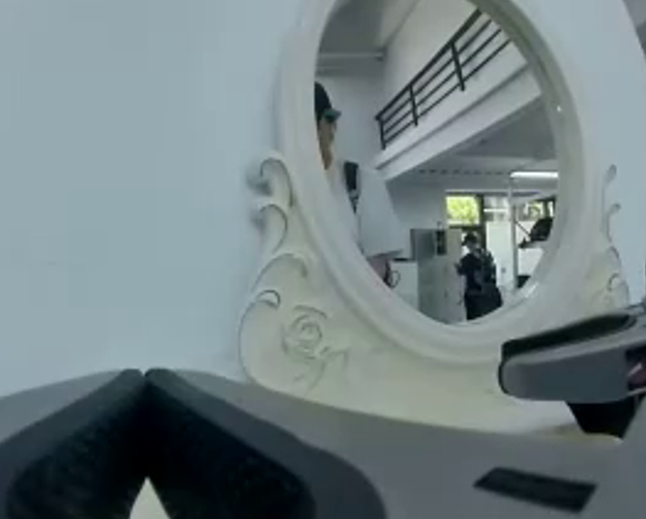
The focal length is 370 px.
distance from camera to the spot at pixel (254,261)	523 mm
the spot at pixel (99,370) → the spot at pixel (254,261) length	273 mm
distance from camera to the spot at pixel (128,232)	477 mm
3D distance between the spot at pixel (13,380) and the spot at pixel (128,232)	302 mm
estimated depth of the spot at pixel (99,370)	465 mm
